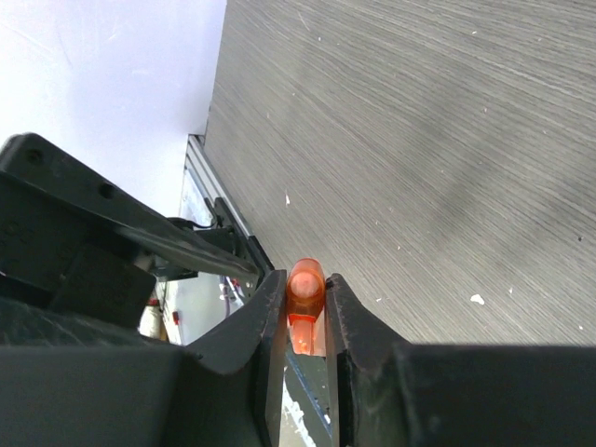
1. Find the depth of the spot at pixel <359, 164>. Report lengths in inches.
Roughly 15.1 in from the viewpoint.
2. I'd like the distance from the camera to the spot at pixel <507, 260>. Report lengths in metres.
I'd estimate 0.259 m.
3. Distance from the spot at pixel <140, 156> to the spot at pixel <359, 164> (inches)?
Straight line: 23.2 in.
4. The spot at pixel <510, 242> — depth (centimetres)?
Roughly 25.6 cm.
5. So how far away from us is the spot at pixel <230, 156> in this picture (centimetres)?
The spot at pixel <230, 156> sits about 66.6 cm away.
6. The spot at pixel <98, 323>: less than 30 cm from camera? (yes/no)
Yes
